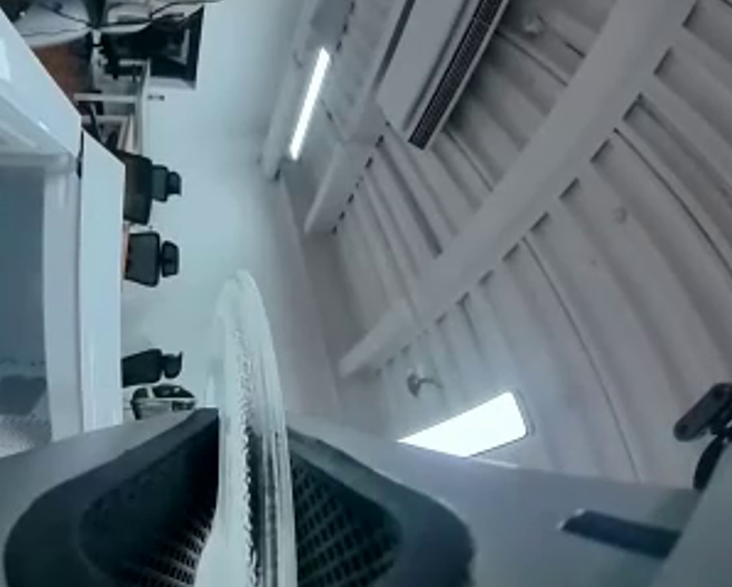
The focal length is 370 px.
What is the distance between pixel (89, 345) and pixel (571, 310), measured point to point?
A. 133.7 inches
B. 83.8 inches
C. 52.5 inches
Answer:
B
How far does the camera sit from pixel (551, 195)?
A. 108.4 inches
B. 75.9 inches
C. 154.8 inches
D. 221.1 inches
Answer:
B
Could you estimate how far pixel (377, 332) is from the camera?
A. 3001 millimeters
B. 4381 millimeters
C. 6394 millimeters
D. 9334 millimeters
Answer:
A
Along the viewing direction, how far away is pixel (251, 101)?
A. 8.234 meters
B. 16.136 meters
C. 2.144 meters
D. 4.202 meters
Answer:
D
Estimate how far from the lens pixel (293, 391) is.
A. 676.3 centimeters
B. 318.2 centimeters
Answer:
B
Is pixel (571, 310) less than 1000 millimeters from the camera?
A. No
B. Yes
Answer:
A
